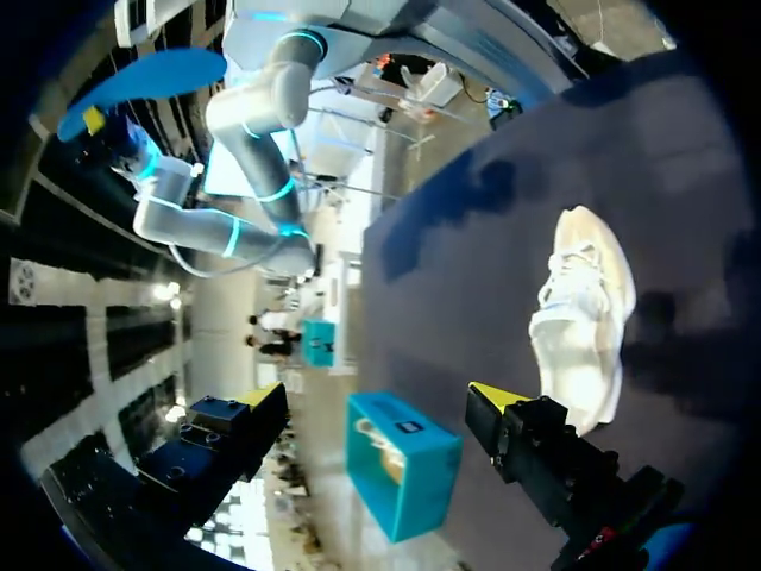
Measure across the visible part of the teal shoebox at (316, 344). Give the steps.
True size ≈ 29.3 cm
Opposite edges: (316, 365), (318, 320)
Size in the image = √((318 - 316)² + (365 - 320)²) = 45 px
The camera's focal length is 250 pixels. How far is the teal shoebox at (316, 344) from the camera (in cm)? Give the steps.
Depth = focal length · true size / size in the image = 250 · 29.3 / 45 = 162.8 cm
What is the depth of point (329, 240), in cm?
436.2
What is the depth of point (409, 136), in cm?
237.2
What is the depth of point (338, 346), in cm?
155.5
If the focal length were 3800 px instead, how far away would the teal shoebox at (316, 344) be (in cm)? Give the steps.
Depth = focal length · true size / size in the image = 3800 · 29.3 / 45 = 2474.2 cm
